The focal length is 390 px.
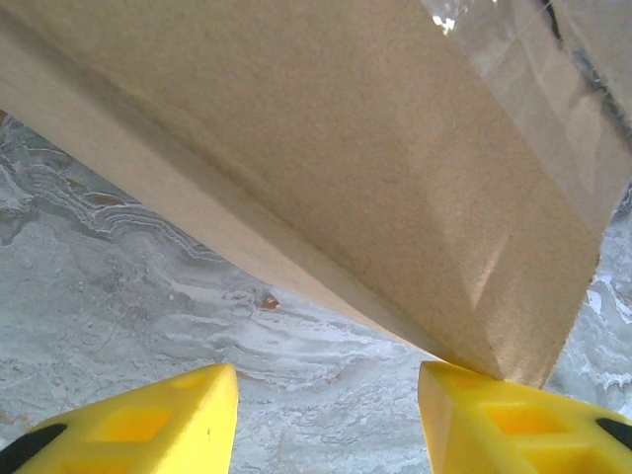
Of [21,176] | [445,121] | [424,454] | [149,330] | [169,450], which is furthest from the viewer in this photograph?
[424,454]

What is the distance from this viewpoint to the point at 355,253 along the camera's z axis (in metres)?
0.07

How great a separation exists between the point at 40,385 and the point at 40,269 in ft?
0.17

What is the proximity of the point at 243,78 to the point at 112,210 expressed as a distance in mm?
150

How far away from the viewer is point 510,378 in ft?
0.27

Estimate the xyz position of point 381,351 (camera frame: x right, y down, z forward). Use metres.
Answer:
(0.041, 0.077, 0.263)

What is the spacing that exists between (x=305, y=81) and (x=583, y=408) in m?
0.07

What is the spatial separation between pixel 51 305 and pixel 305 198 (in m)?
0.16

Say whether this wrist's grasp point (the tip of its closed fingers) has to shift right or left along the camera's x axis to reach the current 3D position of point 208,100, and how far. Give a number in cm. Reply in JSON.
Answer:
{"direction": "left", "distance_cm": 1.9}

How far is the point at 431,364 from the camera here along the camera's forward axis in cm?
8.5

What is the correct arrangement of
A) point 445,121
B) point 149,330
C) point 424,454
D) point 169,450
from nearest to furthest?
point 169,450 → point 445,121 → point 149,330 → point 424,454

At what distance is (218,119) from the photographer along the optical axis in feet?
0.20

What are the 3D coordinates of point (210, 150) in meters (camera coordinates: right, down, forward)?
(-0.017, -0.014, 0.061)

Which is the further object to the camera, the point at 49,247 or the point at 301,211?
the point at 49,247

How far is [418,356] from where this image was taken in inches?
11.01

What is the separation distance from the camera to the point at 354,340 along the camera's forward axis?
0.25m

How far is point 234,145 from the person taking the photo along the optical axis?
0.206 ft

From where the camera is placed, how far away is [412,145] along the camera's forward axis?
0.249 ft

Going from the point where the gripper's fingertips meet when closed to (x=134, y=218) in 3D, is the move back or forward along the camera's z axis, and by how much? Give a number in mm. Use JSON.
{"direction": "forward", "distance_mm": 97}

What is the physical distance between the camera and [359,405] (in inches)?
10.01

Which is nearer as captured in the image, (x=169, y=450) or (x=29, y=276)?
(x=169, y=450)

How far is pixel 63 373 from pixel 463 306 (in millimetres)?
181

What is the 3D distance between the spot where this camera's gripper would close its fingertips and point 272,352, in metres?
0.14

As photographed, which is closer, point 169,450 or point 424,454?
point 169,450

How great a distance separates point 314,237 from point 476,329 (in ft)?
0.13

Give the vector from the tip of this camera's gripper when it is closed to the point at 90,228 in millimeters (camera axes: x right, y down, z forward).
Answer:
(-109, -39, 87)

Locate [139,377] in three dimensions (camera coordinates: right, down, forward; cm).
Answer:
(-9.0, 6.9, 19.0)
